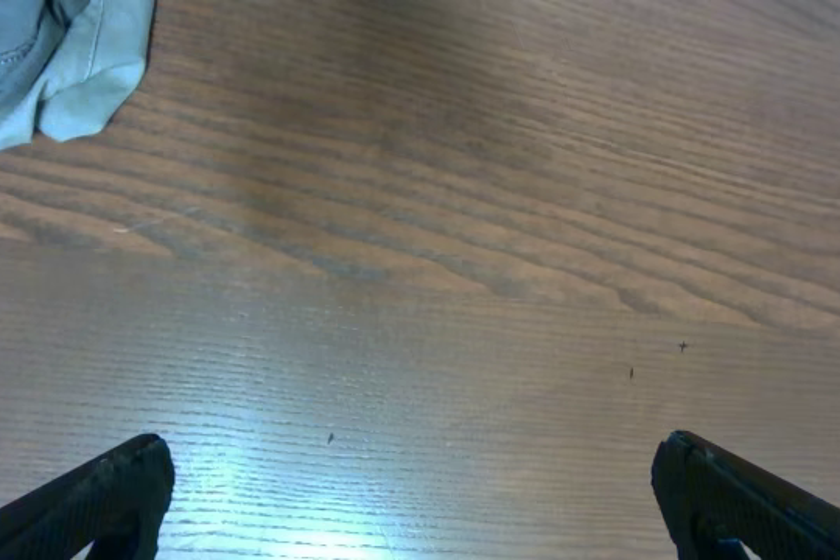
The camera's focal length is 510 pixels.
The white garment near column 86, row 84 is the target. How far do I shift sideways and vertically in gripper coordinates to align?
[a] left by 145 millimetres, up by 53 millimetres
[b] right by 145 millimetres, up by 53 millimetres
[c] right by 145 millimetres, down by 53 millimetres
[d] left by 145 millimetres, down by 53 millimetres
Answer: a
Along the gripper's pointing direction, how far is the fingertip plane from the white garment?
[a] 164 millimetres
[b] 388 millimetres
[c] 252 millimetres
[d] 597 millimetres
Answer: a
